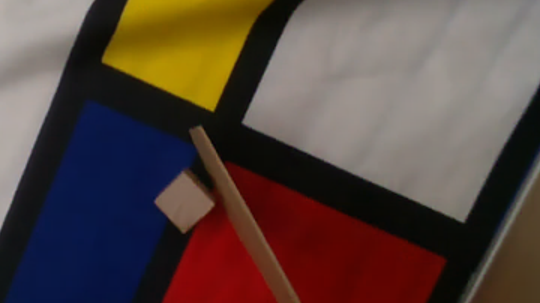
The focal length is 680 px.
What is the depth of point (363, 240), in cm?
46.5
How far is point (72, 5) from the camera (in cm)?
44.3
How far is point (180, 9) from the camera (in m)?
0.439
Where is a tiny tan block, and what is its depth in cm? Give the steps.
Location: (185, 201)
Endpoints: (169, 184), (202, 217)
Apparent span = √((202 - 169)² + (217 - 184)²) = 47 px
True span ≈ 3.0 cm
Depth = focal length × true span / apparent span = 680 × 3.0 / 47 = 43.4 cm
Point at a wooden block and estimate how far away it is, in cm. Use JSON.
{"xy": [239, 212], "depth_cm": 41.3}
